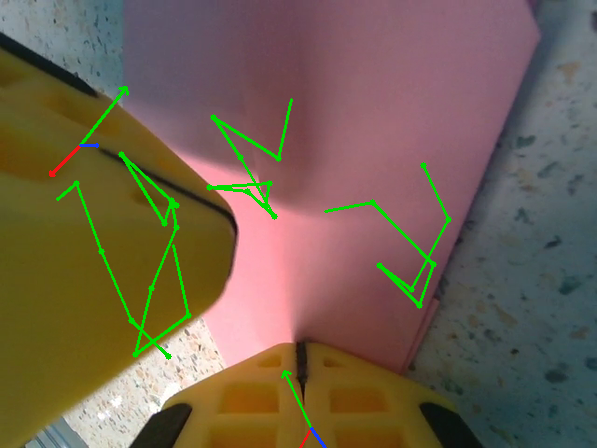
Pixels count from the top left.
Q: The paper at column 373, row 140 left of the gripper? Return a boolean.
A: false
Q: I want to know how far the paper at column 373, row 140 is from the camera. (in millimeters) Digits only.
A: 68
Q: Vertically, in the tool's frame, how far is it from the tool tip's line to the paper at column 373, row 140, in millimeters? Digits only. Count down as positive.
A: -57
